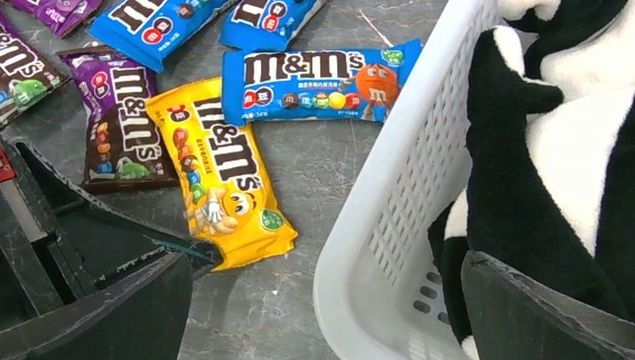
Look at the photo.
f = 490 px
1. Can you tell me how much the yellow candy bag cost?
I can't tell what it cost from this photo.
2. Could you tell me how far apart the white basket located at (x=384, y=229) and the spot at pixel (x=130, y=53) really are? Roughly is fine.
roughly 225 mm
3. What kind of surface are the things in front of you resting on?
They are resting on a grey, stone-like surface with faint lighter veins.
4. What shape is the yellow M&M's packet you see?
It is roughly rectangular, like a small pillow with flat sealed ends.
